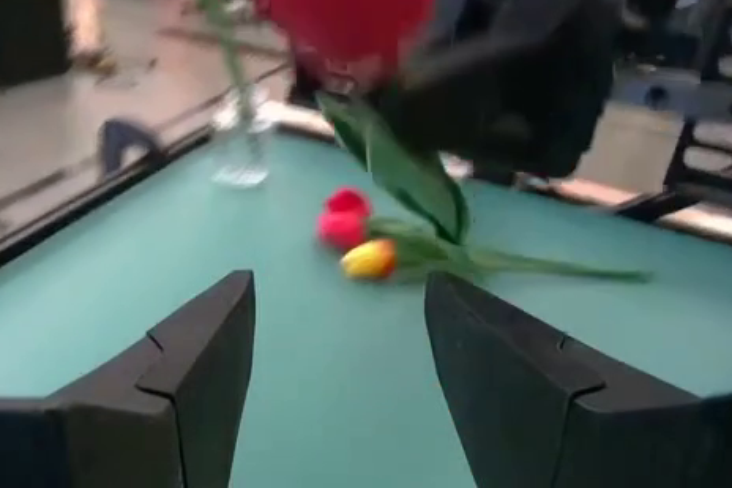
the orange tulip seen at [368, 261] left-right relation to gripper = right
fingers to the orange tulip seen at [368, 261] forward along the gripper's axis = 31.4 cm
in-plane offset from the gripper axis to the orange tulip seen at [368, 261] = right: 4.9 cm; down: 14.3 cm
